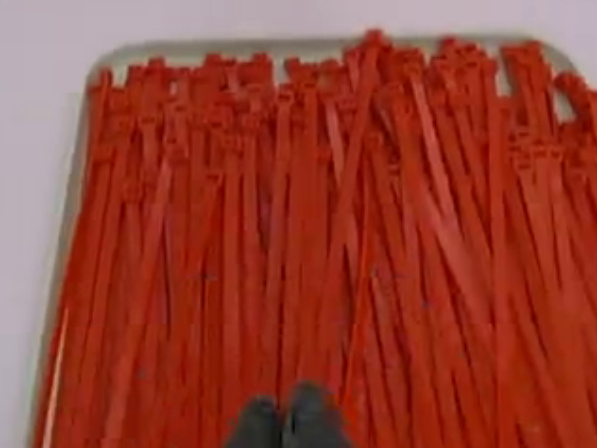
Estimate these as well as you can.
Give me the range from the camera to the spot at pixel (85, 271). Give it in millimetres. 312
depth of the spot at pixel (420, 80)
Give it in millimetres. 374
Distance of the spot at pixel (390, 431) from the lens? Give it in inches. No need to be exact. 11
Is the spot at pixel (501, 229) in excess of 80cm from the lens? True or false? false
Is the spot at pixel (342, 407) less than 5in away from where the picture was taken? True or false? false
